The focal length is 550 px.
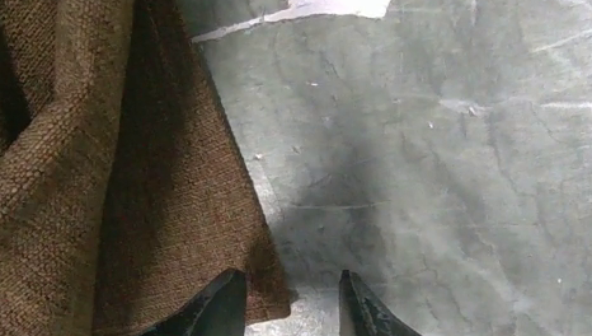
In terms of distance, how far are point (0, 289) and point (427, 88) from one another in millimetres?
106

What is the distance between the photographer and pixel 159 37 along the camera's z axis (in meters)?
0.14

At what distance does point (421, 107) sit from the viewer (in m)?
0.14

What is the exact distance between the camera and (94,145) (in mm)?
127

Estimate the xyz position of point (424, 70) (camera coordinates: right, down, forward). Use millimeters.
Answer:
(31, -23, 134)

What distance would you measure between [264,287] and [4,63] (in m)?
0.09

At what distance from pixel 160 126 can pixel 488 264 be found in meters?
0.09

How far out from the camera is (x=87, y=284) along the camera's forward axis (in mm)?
135

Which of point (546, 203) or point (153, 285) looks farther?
point (153, 285)

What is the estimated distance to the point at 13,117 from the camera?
5.10 inches

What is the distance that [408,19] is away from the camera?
13.3 cm

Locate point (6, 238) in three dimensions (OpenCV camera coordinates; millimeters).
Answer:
(-60, 15, 114)

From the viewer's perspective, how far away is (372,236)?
146 mm

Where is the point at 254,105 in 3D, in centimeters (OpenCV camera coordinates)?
(-1.1, -1.6, 14.7)

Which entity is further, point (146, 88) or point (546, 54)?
point (146, 88)

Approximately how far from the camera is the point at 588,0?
4.81 inches

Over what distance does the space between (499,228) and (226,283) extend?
70mm

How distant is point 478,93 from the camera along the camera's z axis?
0.13 meters

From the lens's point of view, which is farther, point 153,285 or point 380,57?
point 153,285

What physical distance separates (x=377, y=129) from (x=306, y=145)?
0.063 feet

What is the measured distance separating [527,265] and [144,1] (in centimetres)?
11.8
